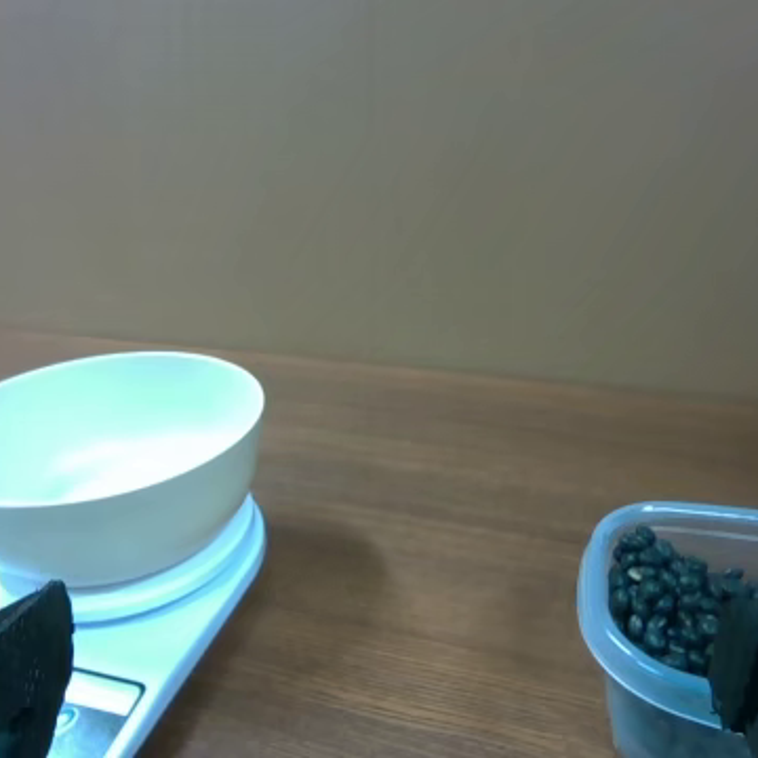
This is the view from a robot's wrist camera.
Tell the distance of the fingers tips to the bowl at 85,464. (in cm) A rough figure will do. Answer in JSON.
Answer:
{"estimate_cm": 36}
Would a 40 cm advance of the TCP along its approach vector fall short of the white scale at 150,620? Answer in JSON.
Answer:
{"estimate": false}
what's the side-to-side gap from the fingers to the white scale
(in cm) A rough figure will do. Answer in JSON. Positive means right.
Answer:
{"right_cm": -12}
